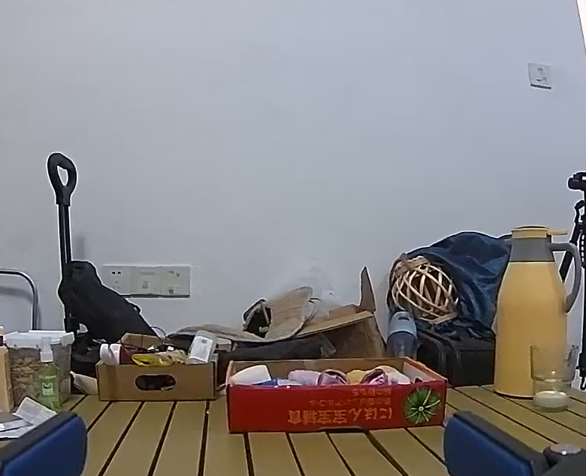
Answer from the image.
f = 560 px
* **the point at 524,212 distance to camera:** 1673 millimeters.
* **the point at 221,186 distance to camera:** 1570 millimeters.
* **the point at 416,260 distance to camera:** 1498 millimeters.
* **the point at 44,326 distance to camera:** 1477 millimeters.
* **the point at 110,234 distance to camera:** 1527 millimeters.
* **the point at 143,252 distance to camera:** 1535 millimeters.
